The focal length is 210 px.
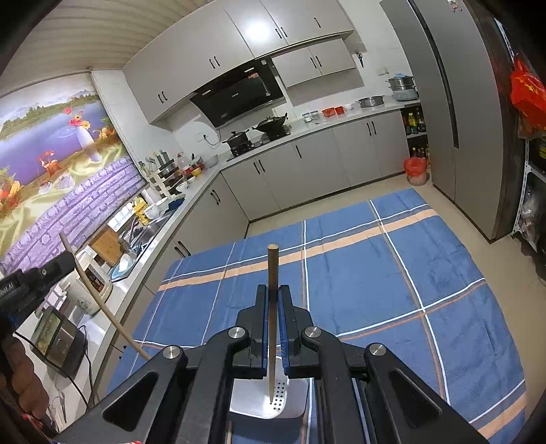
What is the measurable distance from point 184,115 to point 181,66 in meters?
0.719

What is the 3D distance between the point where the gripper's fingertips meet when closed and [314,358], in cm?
6.4

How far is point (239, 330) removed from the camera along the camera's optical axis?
7.7 centimetres

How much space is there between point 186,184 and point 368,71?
2.372 metres

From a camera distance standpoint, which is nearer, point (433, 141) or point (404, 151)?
point (433, 141)

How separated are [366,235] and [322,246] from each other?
9.9 centimetres

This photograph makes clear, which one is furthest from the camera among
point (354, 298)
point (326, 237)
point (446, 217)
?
point (446, 217)

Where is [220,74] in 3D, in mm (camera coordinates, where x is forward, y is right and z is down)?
(1566, -478, -1577)

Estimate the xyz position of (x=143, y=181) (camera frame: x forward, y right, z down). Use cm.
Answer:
(166.4, -117.9, -51.5)

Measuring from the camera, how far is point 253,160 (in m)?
1.943

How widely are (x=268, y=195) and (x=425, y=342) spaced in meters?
2.057

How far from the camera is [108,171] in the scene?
1.269 meters

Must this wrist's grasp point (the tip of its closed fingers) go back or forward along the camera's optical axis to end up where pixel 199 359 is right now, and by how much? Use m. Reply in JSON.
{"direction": "back", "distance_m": 0.064}

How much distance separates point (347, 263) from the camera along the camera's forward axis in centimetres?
37.3

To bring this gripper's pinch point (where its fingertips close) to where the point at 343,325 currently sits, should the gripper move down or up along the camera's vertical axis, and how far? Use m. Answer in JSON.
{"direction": "down", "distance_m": 0.098}

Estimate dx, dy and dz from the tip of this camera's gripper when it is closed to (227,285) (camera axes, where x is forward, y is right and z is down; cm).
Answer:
(34.7, -9.9, 7.8)

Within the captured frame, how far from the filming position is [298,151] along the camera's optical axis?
73.20 inches

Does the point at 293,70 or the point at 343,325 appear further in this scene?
the point at 293,70

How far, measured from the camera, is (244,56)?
4.746ft

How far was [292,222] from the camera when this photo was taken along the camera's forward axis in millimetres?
2044

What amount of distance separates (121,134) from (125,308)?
63.76 inches

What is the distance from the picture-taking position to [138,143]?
1.663 metres

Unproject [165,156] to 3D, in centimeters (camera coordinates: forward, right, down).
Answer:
(205.7, -117.9, -90.1)

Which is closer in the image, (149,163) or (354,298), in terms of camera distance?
(354,298)

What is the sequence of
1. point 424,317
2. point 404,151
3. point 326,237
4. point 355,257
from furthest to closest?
1. point 404,151
2. point 326,237
3. point 355,257
4. point 424,317

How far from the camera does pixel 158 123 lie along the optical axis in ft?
6.584

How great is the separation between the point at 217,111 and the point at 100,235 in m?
1.731
